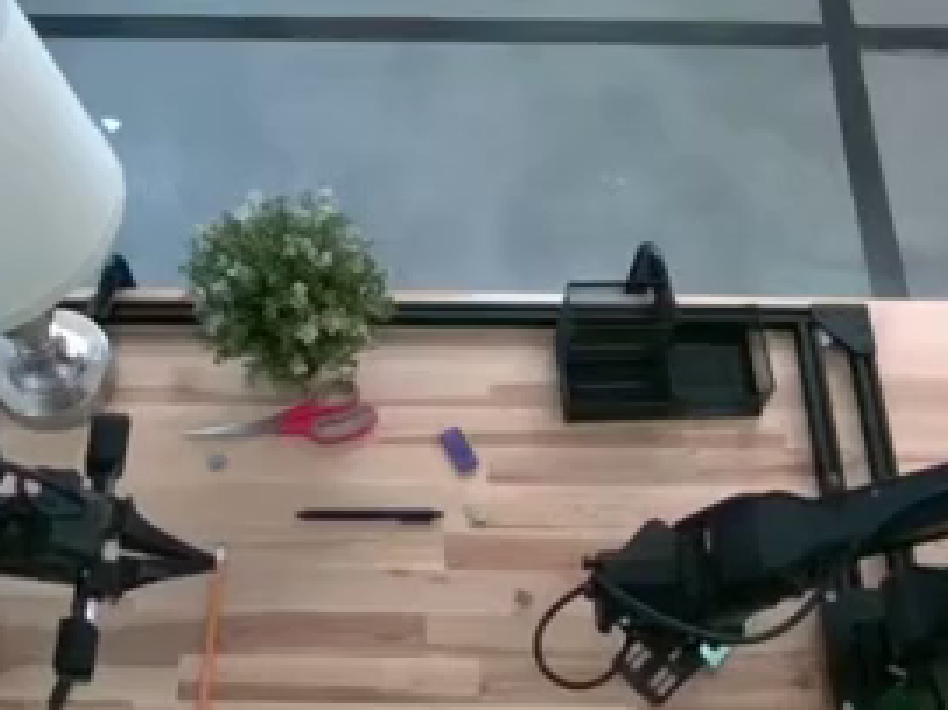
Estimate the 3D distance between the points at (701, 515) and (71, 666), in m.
0.46
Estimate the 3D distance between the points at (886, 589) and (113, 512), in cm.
63.1
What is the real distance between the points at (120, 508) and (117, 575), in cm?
5.0
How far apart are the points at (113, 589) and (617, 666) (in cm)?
42.1
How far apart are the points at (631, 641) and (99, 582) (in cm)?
44.1
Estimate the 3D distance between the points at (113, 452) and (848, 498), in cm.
50.3
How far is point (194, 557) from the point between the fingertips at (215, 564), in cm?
1.8
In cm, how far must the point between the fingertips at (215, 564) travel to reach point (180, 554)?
2.8
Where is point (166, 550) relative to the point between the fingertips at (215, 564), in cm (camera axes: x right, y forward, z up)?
-3.3, -1.4, 1.1
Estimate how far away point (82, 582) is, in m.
0.78
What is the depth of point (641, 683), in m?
0.92
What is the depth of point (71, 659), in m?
0.75
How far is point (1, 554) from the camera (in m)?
0.76
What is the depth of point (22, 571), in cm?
77.0
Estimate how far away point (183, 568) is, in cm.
80.2
